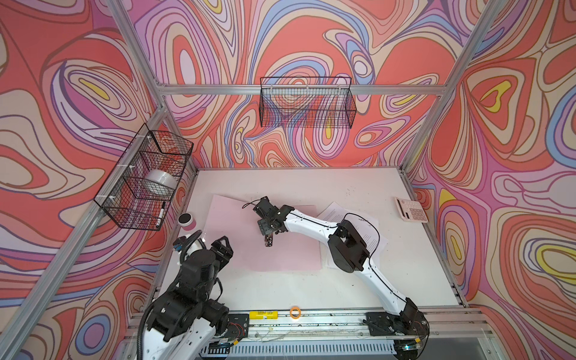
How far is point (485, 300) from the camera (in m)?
0.75
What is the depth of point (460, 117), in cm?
86.7
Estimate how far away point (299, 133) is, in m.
1.12
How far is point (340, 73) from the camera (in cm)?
90.9
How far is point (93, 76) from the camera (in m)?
0.64
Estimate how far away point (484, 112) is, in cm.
76.4
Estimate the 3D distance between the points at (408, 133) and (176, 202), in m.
1.22
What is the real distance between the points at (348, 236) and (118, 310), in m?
0.77
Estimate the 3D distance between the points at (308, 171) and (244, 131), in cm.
41.9
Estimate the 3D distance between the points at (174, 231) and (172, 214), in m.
0.08
